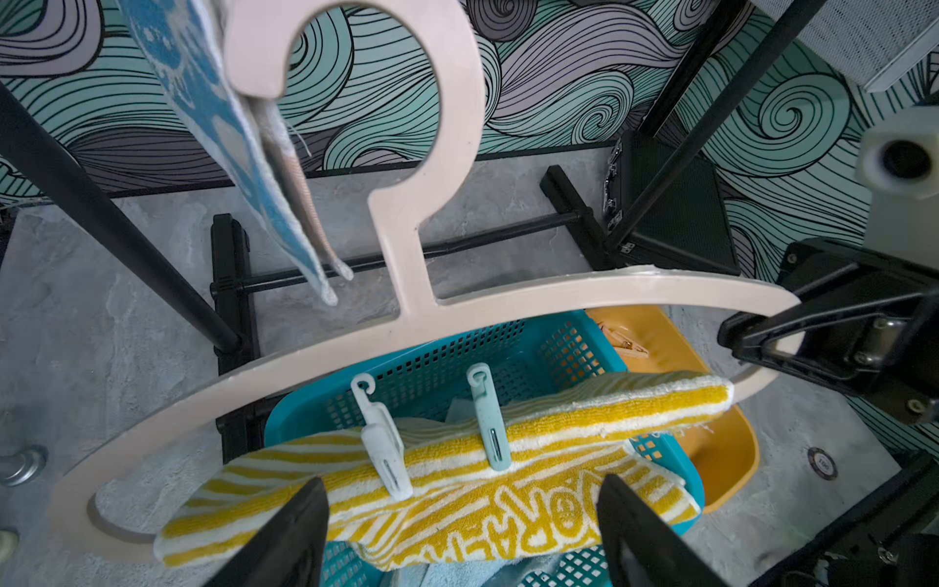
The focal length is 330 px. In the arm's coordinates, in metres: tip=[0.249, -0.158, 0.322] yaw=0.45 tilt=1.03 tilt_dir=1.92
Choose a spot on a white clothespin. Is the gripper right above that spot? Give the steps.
White clothespin: pixel (383, 443)
Spot straight below the gripper: (425, 506)
Error right in the picture ≈ -0.031 m
Error up in the picture ≈ 0.026 m
Picture right, in the arm's axes = (cos(yaw), sin(yaw)) = (cos(0.45), sin(0.45)) = (0.900, 0.435)
Picture up, in the arm's axes = (-sin(yaw), cos(yaw)) = (-0.435, 0.900)
Move = error right · picture right + error up · picture up = -0.031 · (0.900, 0.435) + 0.026 · (-0.435, 0.900) = (-0.039, 0.010) m
Target = tip + move = (0.249, -0.158) + (-0.039, 0.010) = (0.210, -0.148) m
Length of the move = √((-0.039)² + 0.010²) = 0.040 m
Lined up (within 0.02 m)? 0.040 ≥ 0.02, so no
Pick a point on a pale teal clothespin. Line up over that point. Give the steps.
Pale teal clothespin: pixel (477, 373)
Spot straight below the gripper: (425, 506)
Error right in the picture ≈ 0.017 m
Error up in the picture ≈ 0.054 m
Picture right, in the arm's axes = (cos(yaw), sin(yaw)) = (cos(0.45), sin(0.45)) = (0.900, 0.435)
Picture up, in the arm's axes = (-sin(yaw), cos(yaw)) = (-0.435, 0.900)
Move = error right · picture right + error up · picture up = 0.017 · (0.900, 0.435) + 0.054 · (-0.435, 0.900) = (-0.008, 0.056) m
Target = tip + move = (0.249, -0.158) + (-0.008, 0.056) = (0.241, -0.102) m
Length of the move = √((-0.008)² + 0.056²) = 0.057 m
Already lined up (within 0.02 m)? 0.057 ≥ 0.02, so no
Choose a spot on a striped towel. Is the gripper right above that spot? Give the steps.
Striped towel: pixel (477, 512)
Spot straight below the gripper: (425, 506)
Error right in the picture ≈ 0.039 m
Error up in the picture ≈ -0.004 m
Picture right, in the arm's axes = (cos(yaw), sin(yaw)) = (cos(0.45), sin(0.45)) = (0.900, 0.435)
Picture up, in the arm's axes = (-sin(yaw), cos(yaw)) = (-0.435, 0.900)
Move = error right · picture right + error up · picture up = 0.039 · (0.900, 0.435) + (-0.004) · (-0.435, 0.900) = (0.037, 0.013) m
Target = tip + move = (0.249, -0.158) + (0.037, 0.013) = (0.286, -0.145) m
Length of the move = √(0.037² + 0.013²) = 0.039 m
Lined up (within 0.02 m)? 0.039 ≥ 0.02, so no
